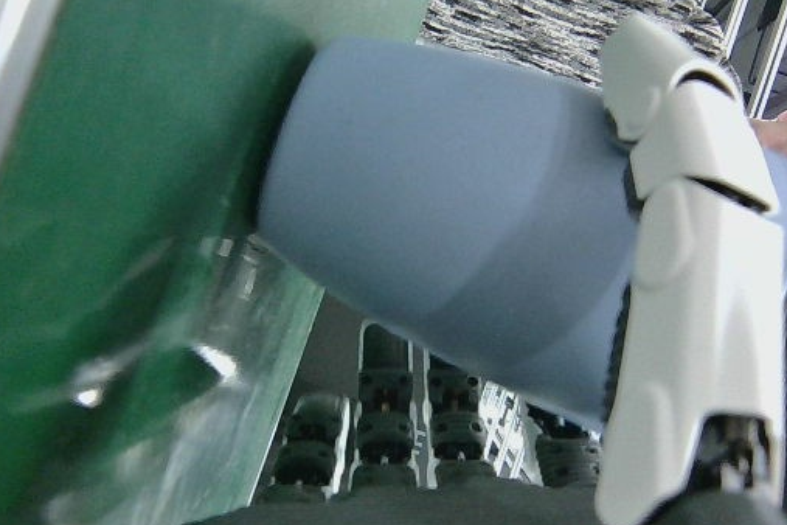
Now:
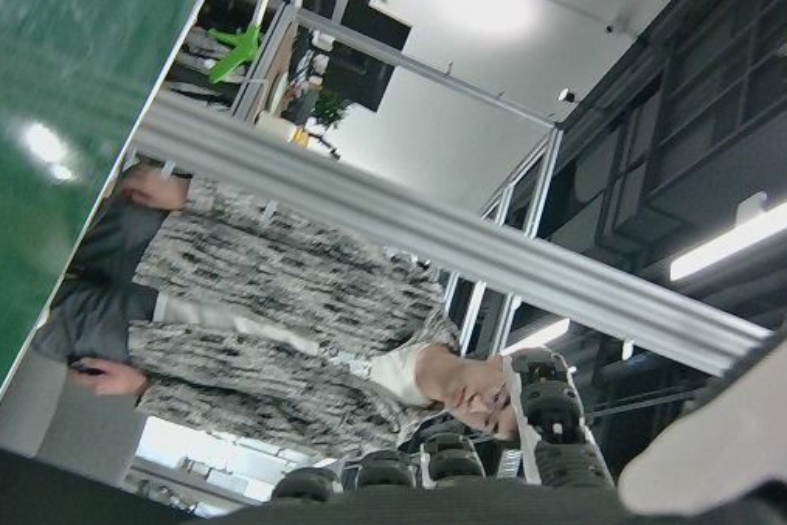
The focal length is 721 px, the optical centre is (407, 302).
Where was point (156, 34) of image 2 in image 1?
out of view
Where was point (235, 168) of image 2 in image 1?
out of view
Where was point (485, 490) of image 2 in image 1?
on the gripper
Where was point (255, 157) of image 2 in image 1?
out of view
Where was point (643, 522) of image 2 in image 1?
on the gripper
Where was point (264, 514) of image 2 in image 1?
on the gripper
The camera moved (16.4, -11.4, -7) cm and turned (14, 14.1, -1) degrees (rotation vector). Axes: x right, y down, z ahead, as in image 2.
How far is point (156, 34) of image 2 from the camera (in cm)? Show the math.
In image 1: out of view, so can't triangulate
Depth ~ 43.9 cm
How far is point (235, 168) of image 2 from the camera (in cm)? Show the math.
In image 1: out of view, so can't triangulate
Depth ~ 68.8 cm
